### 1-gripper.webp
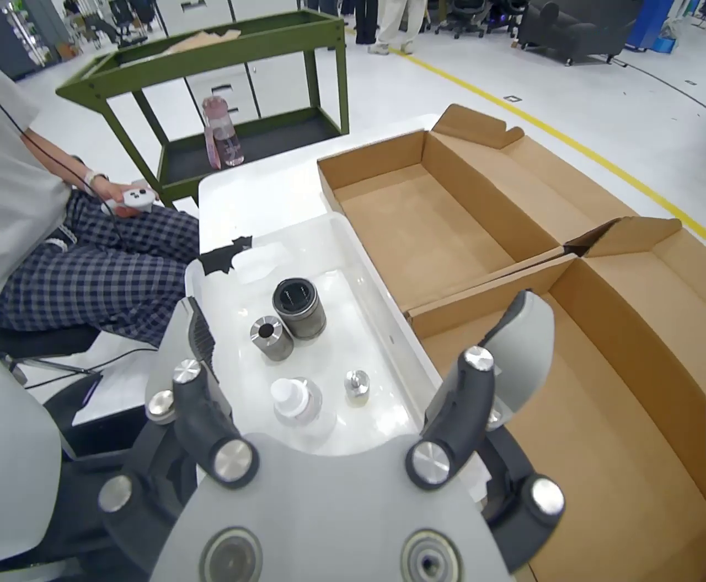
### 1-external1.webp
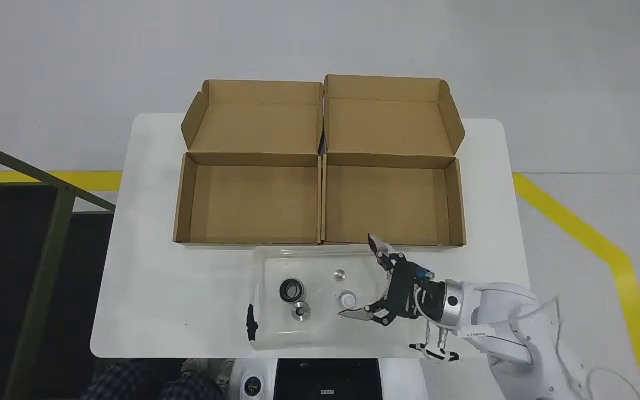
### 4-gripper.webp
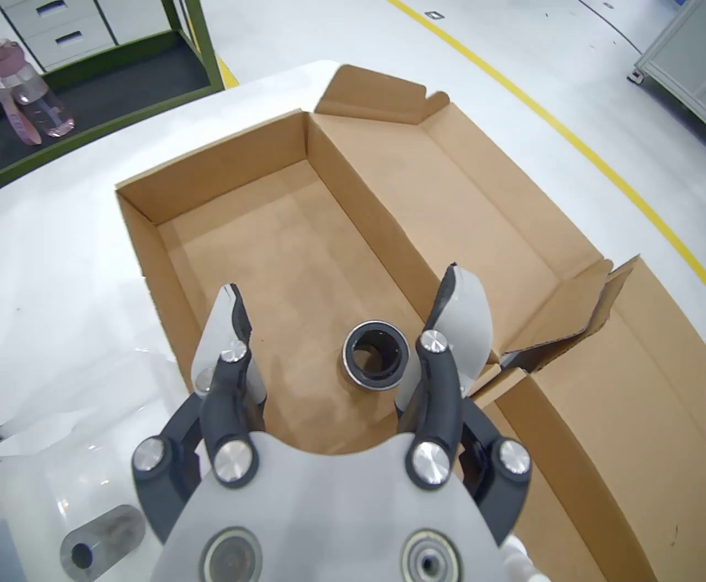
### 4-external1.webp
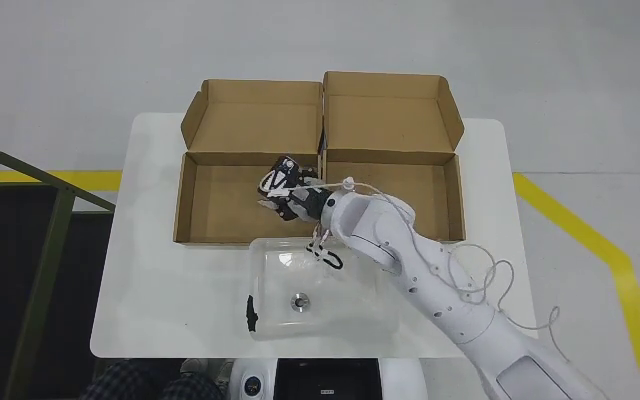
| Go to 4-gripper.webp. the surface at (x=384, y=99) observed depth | 33.4 centimeters |
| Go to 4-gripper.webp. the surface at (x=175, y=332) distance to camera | 21.3 centimeters |
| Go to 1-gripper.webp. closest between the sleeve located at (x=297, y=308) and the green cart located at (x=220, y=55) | The sleeve |
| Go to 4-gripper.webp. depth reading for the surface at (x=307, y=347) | 26.4 centimeters |
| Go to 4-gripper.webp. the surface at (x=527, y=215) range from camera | 34.5 centimeters |
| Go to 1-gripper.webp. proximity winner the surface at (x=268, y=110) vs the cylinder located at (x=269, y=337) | The cylinder located at (x=269, y=337) |
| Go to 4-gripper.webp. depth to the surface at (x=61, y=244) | 29.2 centimeters |
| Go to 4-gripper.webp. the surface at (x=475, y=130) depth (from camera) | 38.7 centimeters |
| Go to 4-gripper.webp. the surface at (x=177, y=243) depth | 29.7 centimeters |
